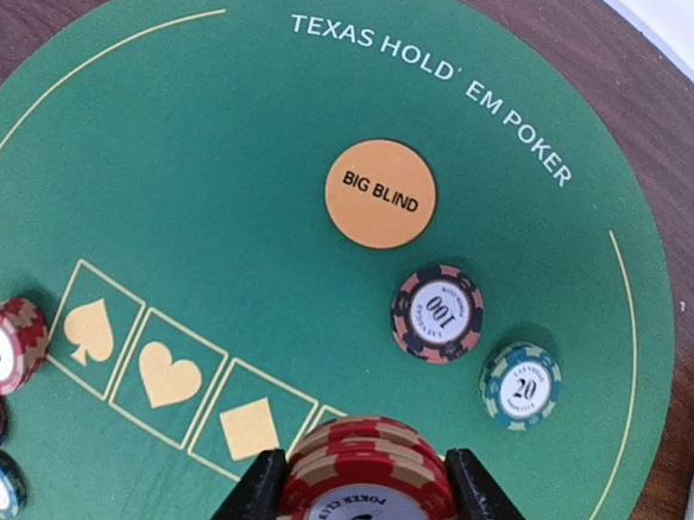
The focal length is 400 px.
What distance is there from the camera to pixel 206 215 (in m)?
0.172

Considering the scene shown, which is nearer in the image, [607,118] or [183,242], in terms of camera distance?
[183,242]

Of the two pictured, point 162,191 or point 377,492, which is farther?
point 162,191

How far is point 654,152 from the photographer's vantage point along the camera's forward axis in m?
0.196

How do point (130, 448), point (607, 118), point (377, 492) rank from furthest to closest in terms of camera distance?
point (607, 118) → point (130, 448) → point (377, 492)

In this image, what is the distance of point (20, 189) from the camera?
0.540 ft

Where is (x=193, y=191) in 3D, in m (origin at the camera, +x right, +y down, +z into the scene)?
(-0.070, -0.031, 0.172)

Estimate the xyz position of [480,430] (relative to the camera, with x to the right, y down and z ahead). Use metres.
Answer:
(0.065, 0.084, 0.178)

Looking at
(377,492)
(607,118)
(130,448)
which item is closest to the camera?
(377,492)

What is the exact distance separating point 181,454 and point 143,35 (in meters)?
0.214

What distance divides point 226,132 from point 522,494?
0.239m

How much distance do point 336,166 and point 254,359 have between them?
9.2 centimetres

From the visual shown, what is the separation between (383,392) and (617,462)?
0.160 metres

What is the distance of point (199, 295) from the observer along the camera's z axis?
171 mm

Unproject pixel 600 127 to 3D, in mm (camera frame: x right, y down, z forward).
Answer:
(145, -76, 190)

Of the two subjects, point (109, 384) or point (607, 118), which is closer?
point (109, 384)

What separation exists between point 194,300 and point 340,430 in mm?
110

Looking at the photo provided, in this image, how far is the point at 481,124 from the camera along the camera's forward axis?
0.184 meters

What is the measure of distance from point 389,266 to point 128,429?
149 millimetres

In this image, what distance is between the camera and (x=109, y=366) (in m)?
0.166

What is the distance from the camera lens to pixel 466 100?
18.4 cm

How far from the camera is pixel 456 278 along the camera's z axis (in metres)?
0.170

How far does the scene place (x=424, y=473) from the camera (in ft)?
0.236
